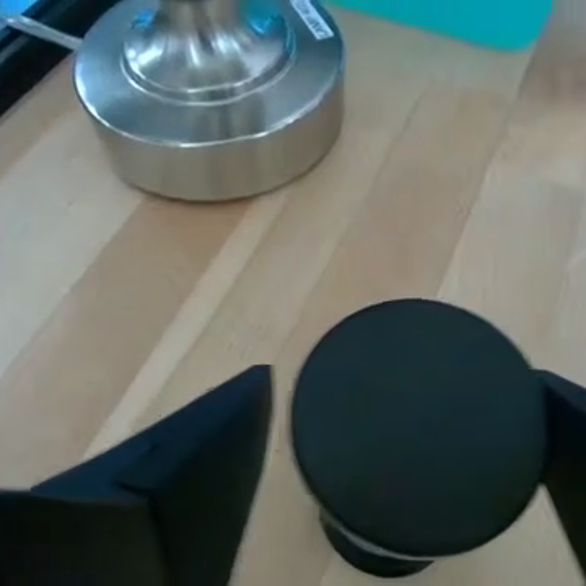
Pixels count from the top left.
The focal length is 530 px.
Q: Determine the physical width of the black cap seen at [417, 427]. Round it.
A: The black cap seen at [417, 427]: about 5 cm.
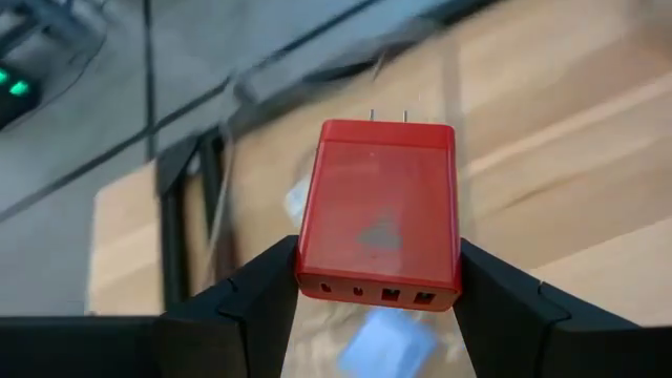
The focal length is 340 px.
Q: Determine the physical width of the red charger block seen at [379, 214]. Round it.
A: The red charger block seen at [379, 214]: about 4 cm.
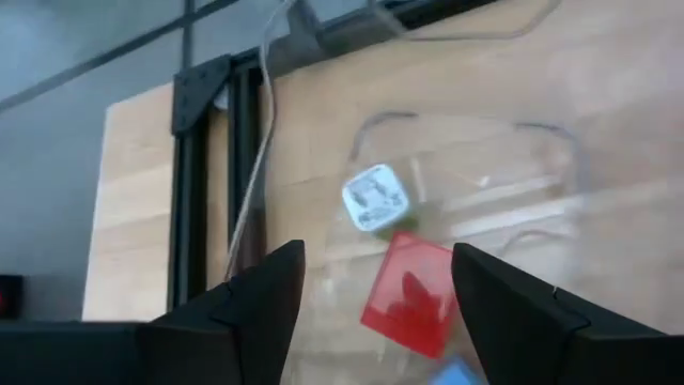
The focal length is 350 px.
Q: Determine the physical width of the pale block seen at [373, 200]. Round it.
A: The pale block seen at [373, 200]: about 3 cm.
